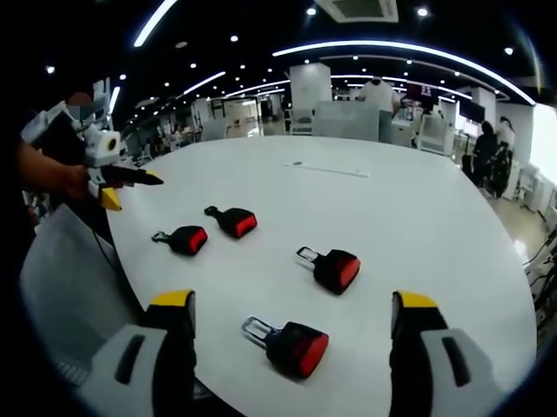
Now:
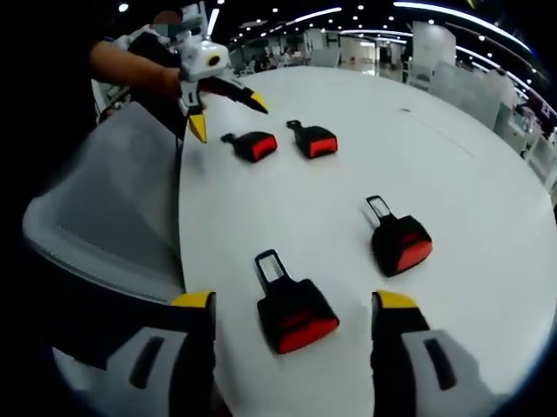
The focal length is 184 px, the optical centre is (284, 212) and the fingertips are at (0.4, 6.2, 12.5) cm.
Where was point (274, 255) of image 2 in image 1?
[255, 320]
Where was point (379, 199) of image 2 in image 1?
[306, 248]
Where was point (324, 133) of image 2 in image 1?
[242, 213]
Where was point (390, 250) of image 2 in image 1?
[331, 278]
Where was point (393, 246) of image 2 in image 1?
[332, 274]
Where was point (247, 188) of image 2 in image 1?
[200, 279]
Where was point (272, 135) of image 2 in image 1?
[201, 227]
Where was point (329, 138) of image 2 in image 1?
[248, 216]
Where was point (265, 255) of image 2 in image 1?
[249, 323]
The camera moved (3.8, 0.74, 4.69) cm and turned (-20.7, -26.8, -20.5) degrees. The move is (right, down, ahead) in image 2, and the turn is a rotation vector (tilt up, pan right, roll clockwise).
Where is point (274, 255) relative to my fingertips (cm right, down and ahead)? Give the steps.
Match in image 1: (255, 320)
Lens distortion: too large to triangulate
Estimated depth ≈ 16.2 cm
Right of the camera = (x - centre x) × depth / focal length = (274 - 284) × 16.2 / 184 = -0.9 cm
Down from the camera = (y - centre y) × depth / focal length = (255 - 212) × 16.2 / 184 = 3.8 cm
Offset = (right, down, depth) - fingertips = (-0.9, 3.8, 16.2) - (0.4, 6.2, 12.5) = (-1.3, -2.4, 3.7) cm
Between the fingers? no
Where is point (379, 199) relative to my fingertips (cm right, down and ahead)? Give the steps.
Match in image 1: (306, 248)
Lens distortion: too large to triangulate
Estimated depth ≈ 18.7 cm
Right of the camera ≈ 10.7 cm
Down from the camera ≈ -1.4 cm
Offset = (right, down, depth) - fingertips = (10.7, -1.4, 18.7) - (0.4, 6.2, 12.5) = (10.3, -7.6, 6.2) cm
Between the fingers? no
